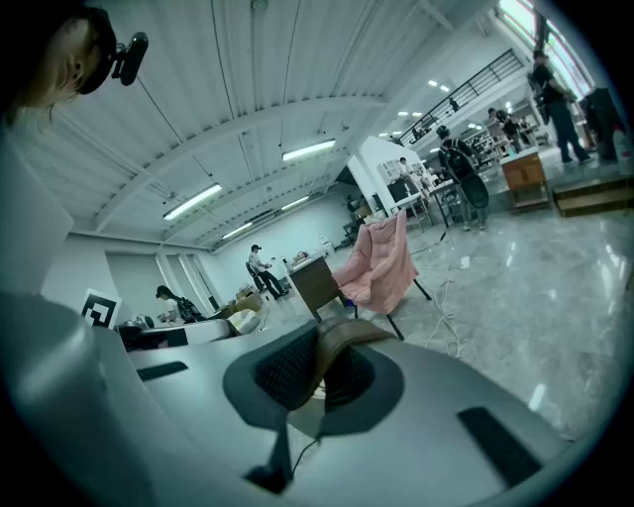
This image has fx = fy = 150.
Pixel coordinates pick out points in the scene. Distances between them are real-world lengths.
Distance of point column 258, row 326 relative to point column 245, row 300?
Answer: ~123 cm.
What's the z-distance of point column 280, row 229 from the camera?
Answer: ~478 cm.
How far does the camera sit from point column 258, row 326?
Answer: ~268 cm.
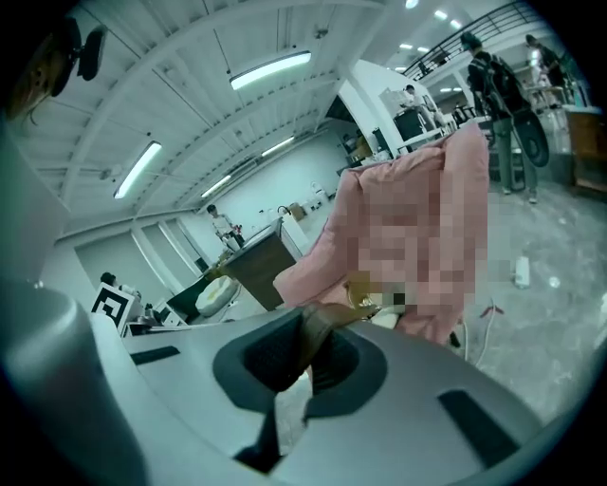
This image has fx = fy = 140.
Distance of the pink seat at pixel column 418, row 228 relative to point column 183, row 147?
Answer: ~352 cm.
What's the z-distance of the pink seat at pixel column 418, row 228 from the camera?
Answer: ~38 cm.
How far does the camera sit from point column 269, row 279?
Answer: ~106 cm.
